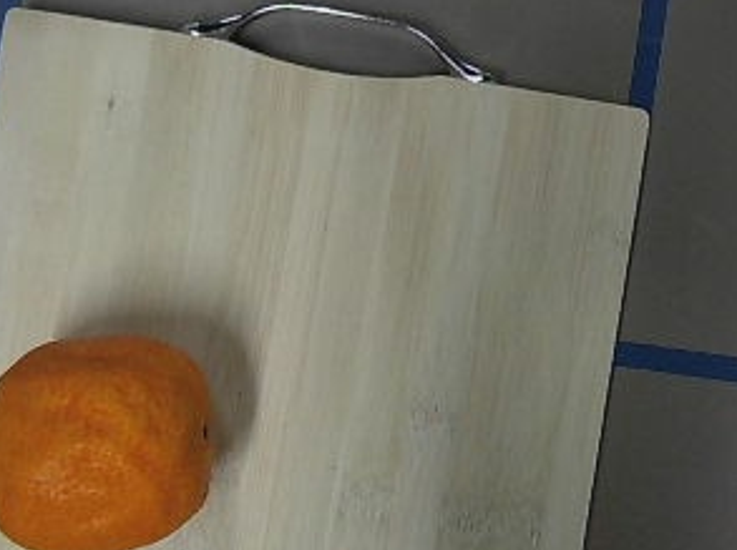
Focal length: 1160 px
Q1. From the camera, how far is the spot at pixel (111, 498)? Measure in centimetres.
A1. 38.5 cm

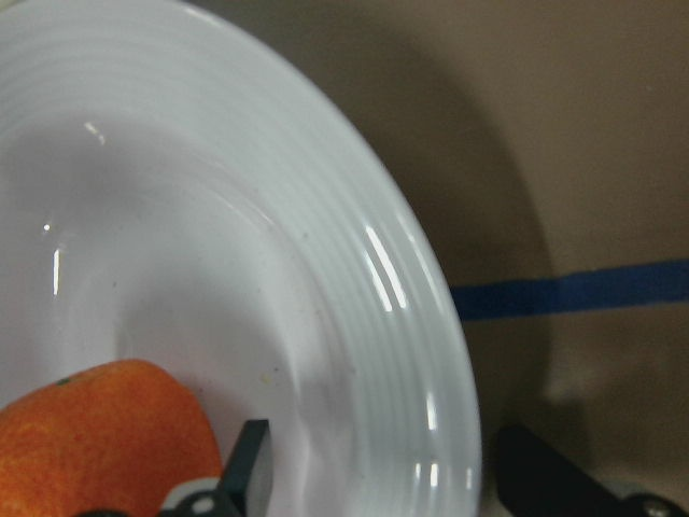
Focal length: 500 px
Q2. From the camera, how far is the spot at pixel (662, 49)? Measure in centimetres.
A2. 10.5 cm

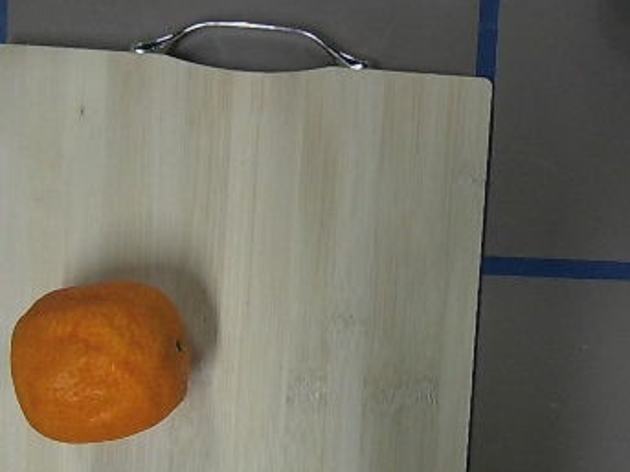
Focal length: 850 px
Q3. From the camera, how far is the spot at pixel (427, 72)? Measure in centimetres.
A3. 43.0 cm

